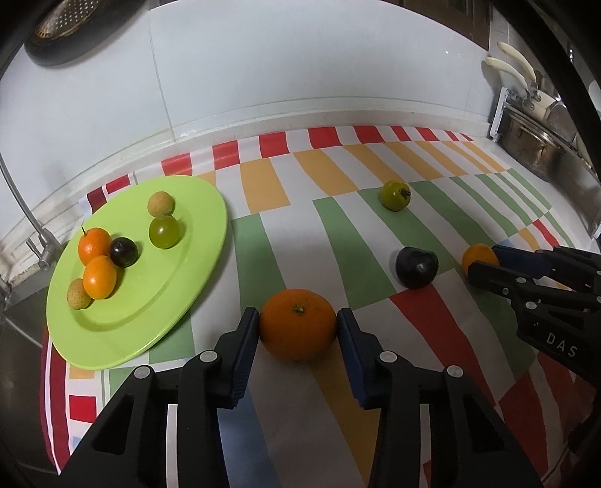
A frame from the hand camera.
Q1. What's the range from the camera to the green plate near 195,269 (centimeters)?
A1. 14.7 centimeters

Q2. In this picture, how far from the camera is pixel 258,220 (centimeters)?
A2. 19.8 centimeters

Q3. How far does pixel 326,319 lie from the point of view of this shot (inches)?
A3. 4.3 inches

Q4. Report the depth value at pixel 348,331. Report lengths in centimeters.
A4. 9.6 centimeters

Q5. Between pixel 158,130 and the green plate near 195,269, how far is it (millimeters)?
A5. 230 millimeters

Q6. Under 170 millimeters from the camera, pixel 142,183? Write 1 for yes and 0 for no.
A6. 0

